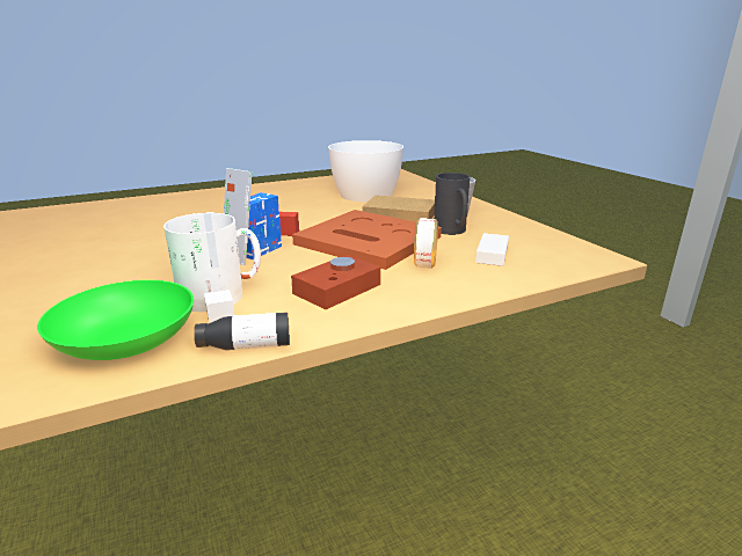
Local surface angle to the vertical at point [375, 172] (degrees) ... 9
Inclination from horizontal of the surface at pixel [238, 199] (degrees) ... 76
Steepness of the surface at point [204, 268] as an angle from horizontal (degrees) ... 89
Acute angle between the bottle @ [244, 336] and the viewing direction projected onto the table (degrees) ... 81
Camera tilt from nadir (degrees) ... 66
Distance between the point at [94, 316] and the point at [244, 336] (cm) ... 23.4
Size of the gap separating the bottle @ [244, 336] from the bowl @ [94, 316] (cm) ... 1.5
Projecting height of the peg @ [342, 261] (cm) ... 0.9
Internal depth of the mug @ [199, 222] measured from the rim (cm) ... 11.7
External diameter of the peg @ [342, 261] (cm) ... 3.9
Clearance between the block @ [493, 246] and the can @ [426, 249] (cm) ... 7.0
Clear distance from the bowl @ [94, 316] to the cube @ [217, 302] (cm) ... 1.7
